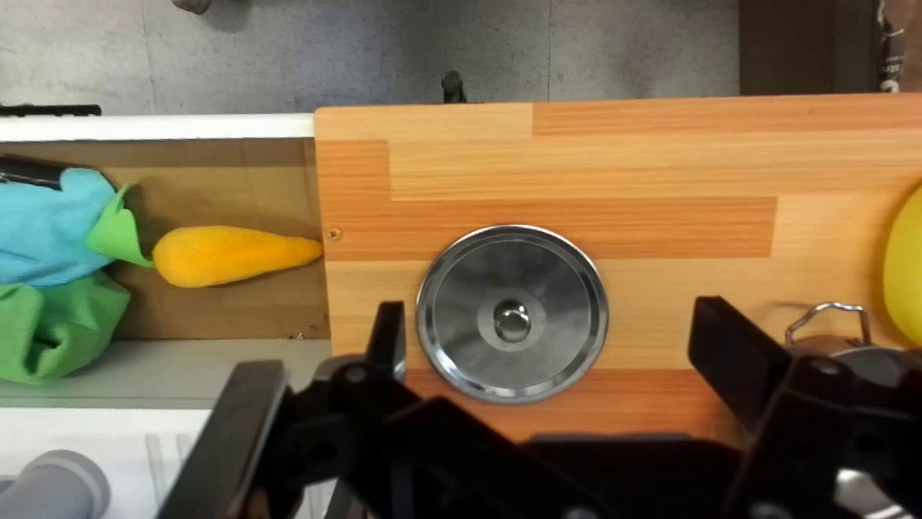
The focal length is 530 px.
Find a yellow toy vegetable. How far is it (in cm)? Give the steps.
Position in the image: (216, 254)
Edges: (235, 227), (239, 279)
Apparent span = sqrt((239 - 235)^2 + (279 - 227)^2) = 52 px
Real span: about 3.5 cm
Depth = focal length * real span / apparent span = 530 * 3.5 / 52 = 35.7 cm
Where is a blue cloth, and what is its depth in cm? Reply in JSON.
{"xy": [49, 217], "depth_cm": 33.6}
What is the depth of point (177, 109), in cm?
84.2
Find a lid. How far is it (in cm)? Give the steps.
Position in the image: (510, 301)
Edges: (417, 314), (608, 314)
Apparent span = 608 - 417 = 191 px
Real span: about 10.1 cm
Depth = focal length * real span / apparent span = 530 * 10.1 / 191 = 28.0 cm
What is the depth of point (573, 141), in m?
0.26
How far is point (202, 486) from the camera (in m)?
0.08
